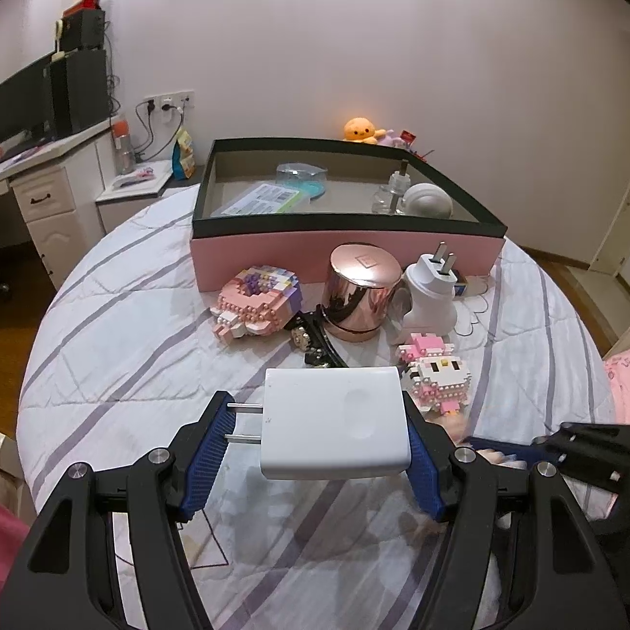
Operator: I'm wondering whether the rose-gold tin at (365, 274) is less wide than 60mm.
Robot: yes
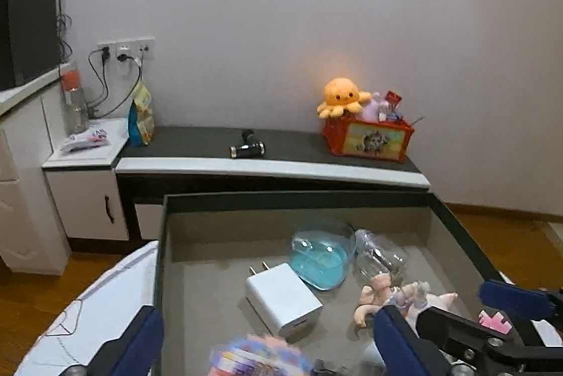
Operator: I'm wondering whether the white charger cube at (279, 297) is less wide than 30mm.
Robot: no
